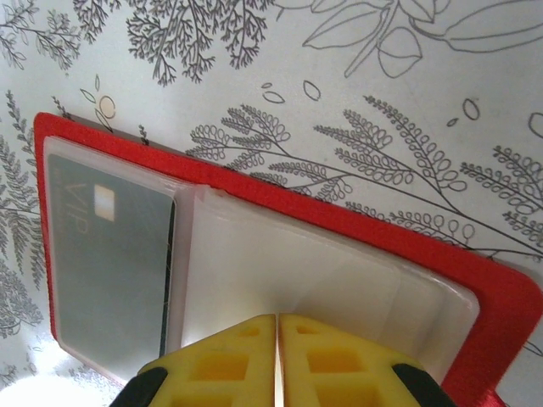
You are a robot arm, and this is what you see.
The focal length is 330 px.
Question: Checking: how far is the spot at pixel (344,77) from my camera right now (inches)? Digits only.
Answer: 3.0

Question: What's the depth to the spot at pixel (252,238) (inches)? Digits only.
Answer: 3.6

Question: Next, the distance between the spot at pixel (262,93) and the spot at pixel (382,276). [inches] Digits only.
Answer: 2.2

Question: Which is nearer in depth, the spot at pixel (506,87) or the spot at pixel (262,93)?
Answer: spot at pixel (506,87)

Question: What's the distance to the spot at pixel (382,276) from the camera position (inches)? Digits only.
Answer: 3.1

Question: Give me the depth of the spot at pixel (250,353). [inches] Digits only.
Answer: 2.7

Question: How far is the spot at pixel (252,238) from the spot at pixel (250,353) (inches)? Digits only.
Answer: 1.2

